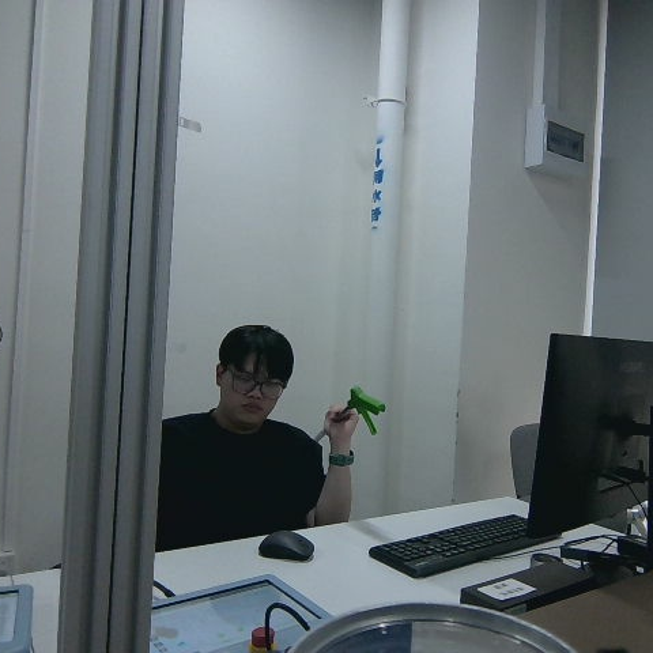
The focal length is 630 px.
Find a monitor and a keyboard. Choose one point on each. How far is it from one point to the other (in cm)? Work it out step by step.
Monitor: pixel (606, 427), depth ≈ 110.3 cm
Keyboard: pixel (422, 557), depth ≈ 119.4 cm
Offset in the image plane ≈ 40.9 cm
Depth offset = 119.4 − 110.3 = 9.1 cm
Straight-line distance = √(offset in the image plane² + depth offset²) = √(40.9² + 9.1²) = 41.9 cm
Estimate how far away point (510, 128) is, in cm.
261.8
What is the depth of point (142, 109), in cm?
47.8
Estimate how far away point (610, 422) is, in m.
1.115
